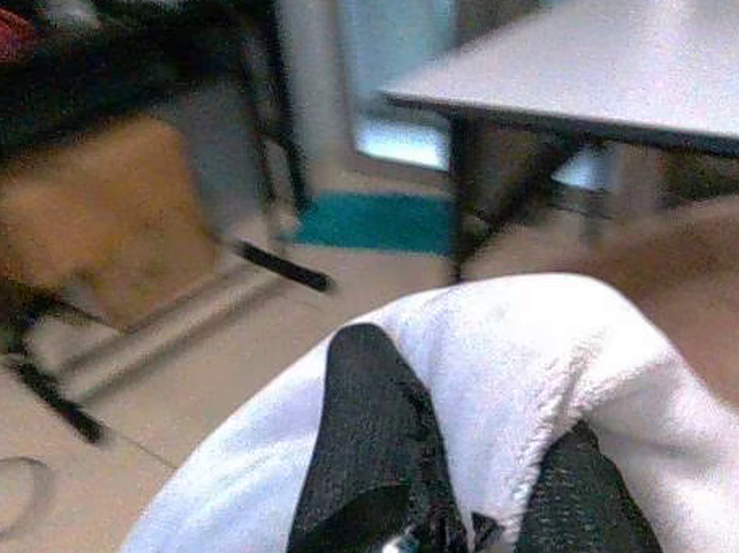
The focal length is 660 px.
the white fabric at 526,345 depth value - 0.074 metres
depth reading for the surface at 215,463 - 0.114 metres
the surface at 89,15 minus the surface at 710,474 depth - 1.201 metres
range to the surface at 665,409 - 0.081 metres
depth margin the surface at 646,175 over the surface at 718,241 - 0.656 metres
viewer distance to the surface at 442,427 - 0.071 metres
